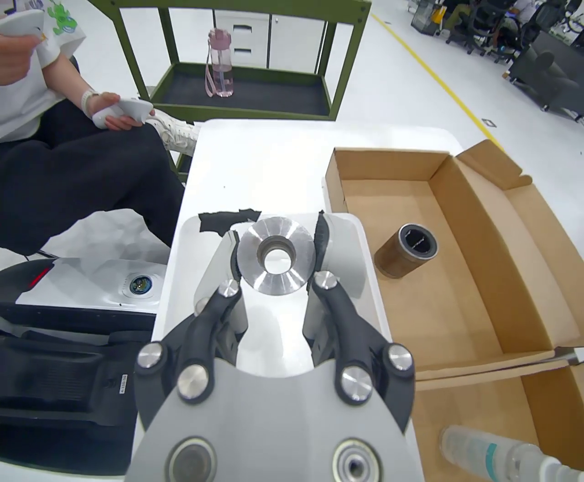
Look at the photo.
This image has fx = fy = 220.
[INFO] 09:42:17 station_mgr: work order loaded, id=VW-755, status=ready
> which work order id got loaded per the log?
The work order id is VW-755.
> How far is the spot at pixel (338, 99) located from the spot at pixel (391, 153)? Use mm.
450
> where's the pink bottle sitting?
The pink bottle is on the lower shelf of the green cart.
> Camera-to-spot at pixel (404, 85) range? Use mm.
1847
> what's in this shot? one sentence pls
A gripper holds a silver metal ring over a white table, with open cardboard boxes on the right, a green cart behind, and a seated person on the left.
